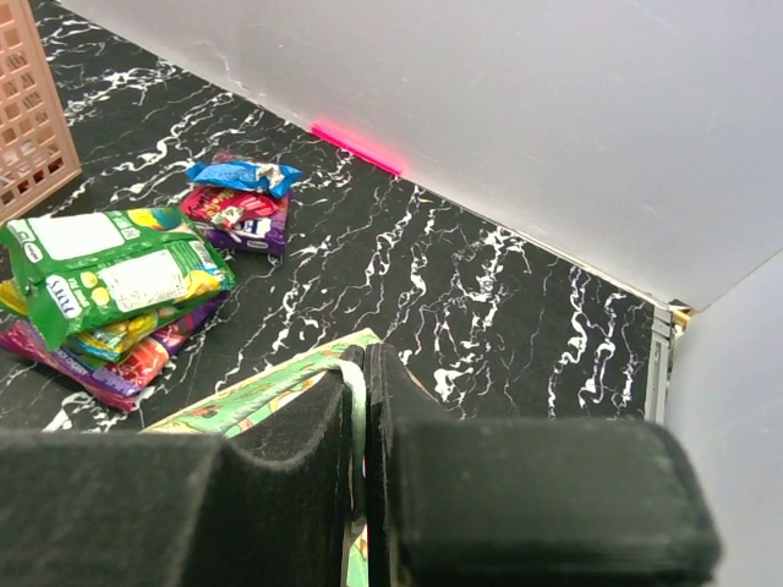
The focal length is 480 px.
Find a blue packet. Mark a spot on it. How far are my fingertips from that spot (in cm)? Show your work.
Where the fingertips would meet: at (366, 352), depth: about 14.9 cm
Blue packet: at (246, 176), depth: about 54.3 cm
Forward = object depth - fingertip depth = 54.3 - 14.9 = 39.4 cm
Right of the fingertips: about -15.7 cm
Down from the fingertips: about -15.4 cm
Straight-line distance = sqrt(forward^2 + right^2 + down^2) = sqrt(39.4^2 + (-15.7)^2 + (-15.4)^2) = 45.1 cm
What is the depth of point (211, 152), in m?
0.66
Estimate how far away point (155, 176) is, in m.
0.61
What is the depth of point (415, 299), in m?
0.59
